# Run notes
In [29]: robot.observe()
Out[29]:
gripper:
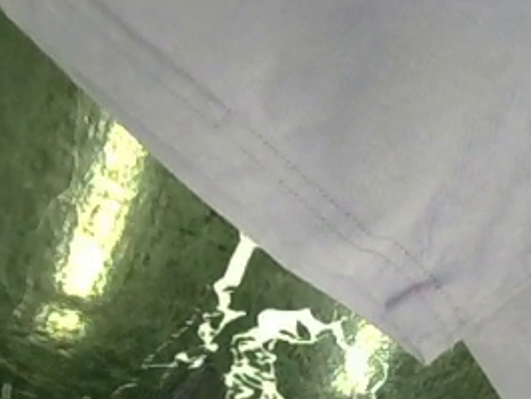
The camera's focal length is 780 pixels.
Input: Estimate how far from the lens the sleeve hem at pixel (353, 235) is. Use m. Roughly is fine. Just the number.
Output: 0.26
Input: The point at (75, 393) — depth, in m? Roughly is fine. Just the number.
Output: 0.28
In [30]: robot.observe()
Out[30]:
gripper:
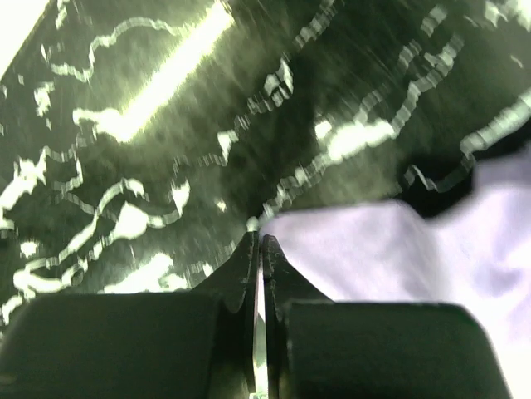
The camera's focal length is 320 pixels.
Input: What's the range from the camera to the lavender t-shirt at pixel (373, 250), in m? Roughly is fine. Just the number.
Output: 0.16
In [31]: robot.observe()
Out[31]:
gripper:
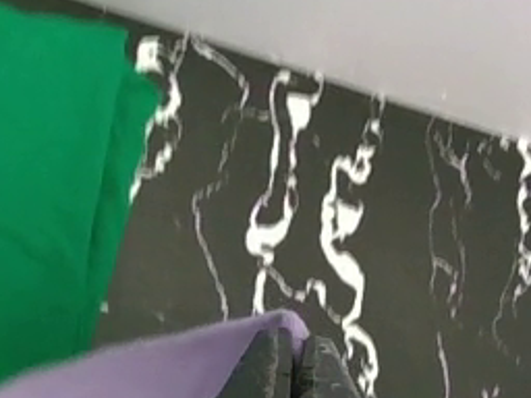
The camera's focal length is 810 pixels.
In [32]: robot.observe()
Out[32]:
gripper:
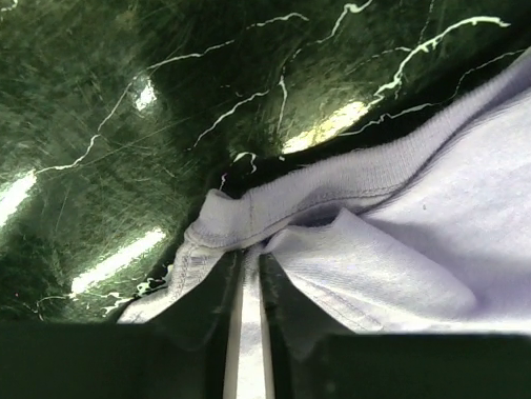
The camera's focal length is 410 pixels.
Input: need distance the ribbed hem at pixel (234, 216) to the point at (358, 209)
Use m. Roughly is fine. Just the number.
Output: 0.04
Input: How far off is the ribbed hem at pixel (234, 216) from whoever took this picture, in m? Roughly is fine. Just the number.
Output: 0.13
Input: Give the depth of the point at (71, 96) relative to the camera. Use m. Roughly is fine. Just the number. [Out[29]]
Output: 0.26
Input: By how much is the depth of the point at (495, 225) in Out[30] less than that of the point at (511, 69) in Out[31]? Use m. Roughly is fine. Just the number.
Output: 0.27
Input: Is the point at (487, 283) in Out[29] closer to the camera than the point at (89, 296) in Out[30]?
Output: no
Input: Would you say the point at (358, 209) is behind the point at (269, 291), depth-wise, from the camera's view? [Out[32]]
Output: yes
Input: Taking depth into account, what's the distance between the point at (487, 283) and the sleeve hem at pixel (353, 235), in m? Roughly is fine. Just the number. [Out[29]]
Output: 0.05
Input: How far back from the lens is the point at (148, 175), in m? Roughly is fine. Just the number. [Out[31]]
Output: 0.38
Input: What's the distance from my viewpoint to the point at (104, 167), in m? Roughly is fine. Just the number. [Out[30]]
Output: 0.14
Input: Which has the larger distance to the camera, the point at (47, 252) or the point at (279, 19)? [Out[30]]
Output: point at (47, 252)
